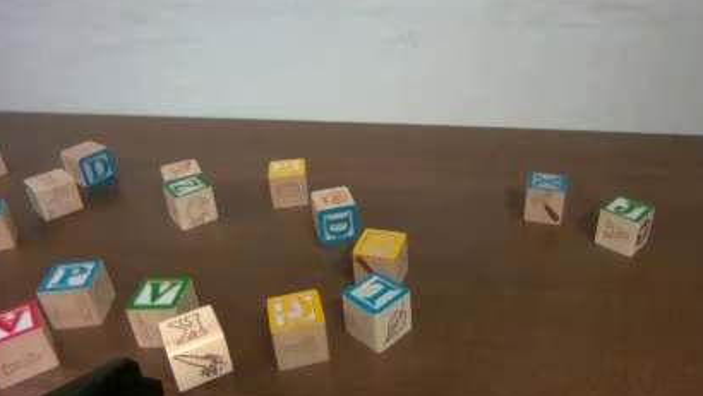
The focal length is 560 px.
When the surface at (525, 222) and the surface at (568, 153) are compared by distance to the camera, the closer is the surface at (525, 222).
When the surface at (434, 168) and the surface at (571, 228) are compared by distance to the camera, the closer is the surface at (571, 228).
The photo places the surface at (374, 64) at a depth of 61 centimeters.
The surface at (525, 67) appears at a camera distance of 58 centimeters.
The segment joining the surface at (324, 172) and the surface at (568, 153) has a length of 25 centimeters.
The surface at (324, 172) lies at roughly 55 centimeters from the camera.
